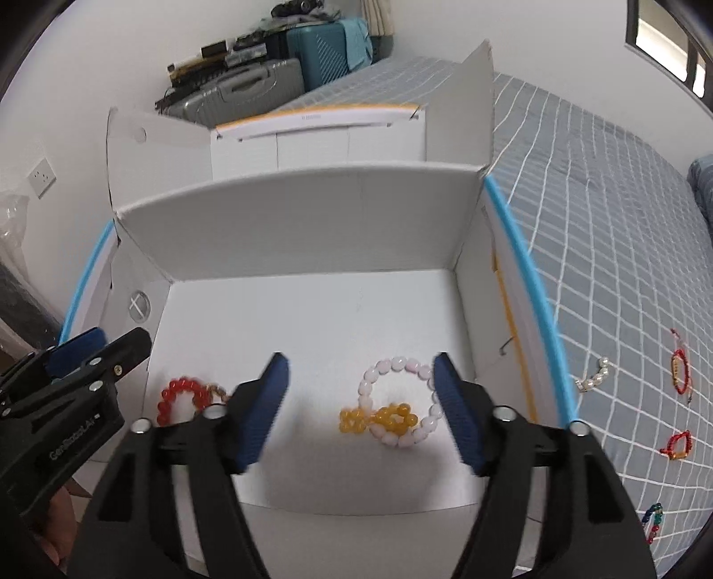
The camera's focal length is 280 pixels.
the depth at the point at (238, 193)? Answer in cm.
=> Its depth is about 18.4 cm.
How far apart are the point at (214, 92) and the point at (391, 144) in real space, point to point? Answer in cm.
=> 54.6 cm or so.
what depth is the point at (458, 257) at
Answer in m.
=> Around 0.248 m.
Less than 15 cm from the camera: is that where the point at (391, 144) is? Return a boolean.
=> false
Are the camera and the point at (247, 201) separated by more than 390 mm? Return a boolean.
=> false
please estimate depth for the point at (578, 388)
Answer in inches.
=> Around 7.5 in.
